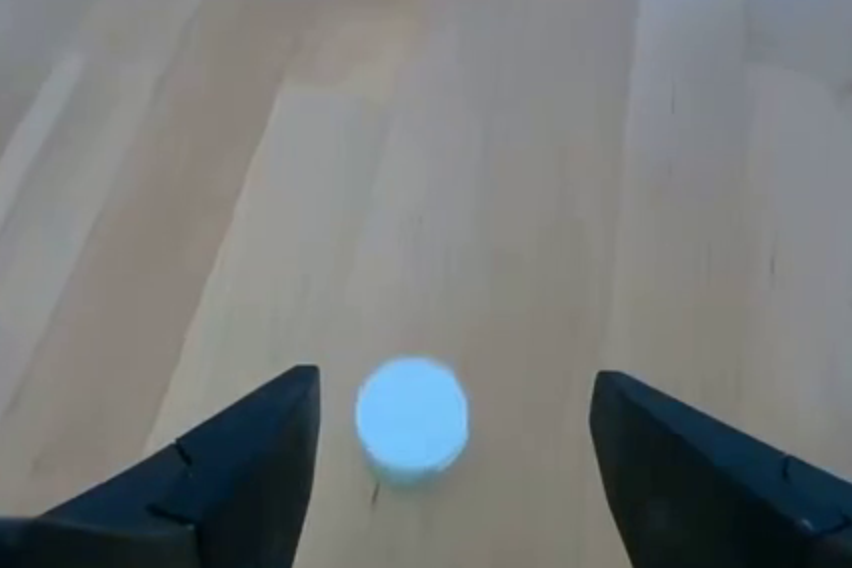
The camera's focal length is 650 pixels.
> Verify: TCP axis passes within 2 inches of the cap near (411, 419).
yes
> How far must you still advance to be level with the cap near (411, 419)?
1.3 inches along the approach axis.
